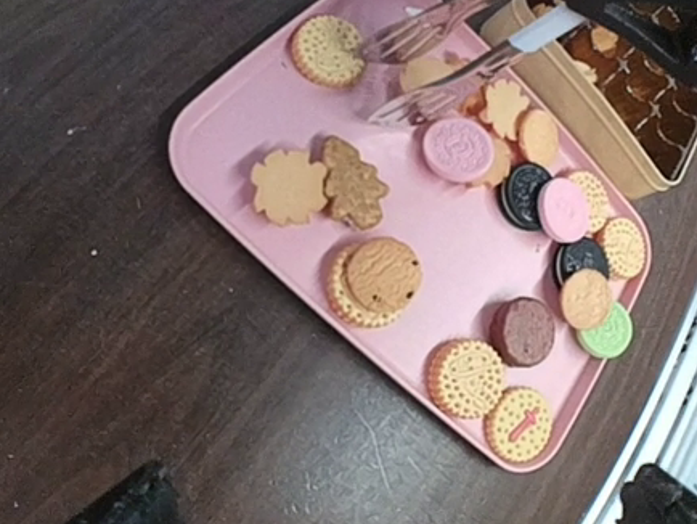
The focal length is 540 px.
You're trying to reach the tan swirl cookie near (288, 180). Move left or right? Left
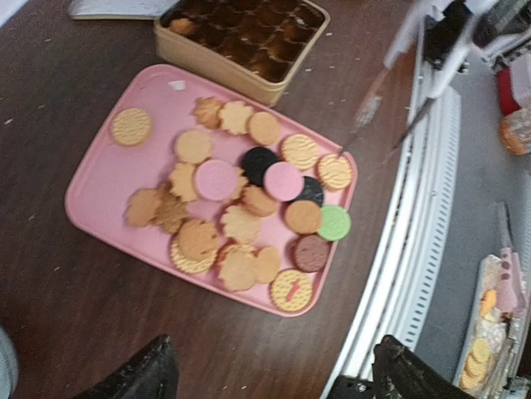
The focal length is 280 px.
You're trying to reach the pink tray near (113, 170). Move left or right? Left
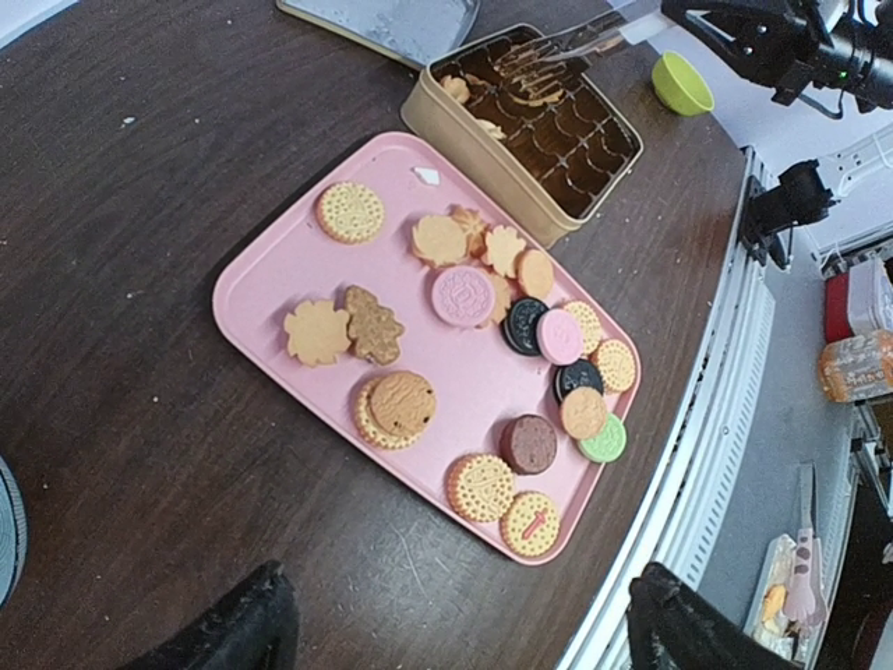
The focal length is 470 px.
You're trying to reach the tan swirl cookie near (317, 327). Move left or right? Left
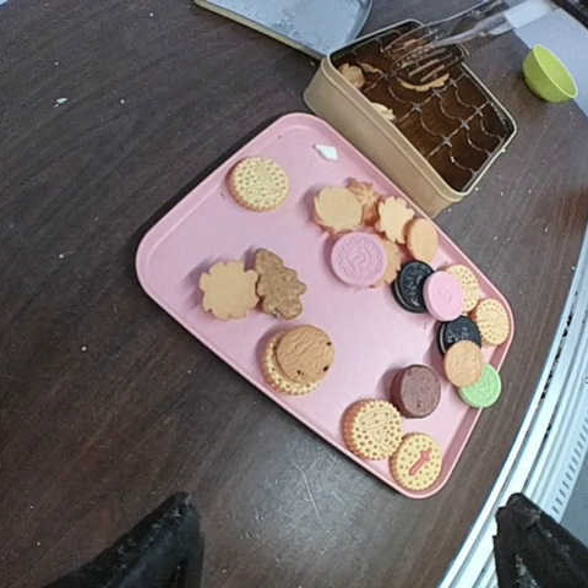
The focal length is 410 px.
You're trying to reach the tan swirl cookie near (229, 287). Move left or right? Left
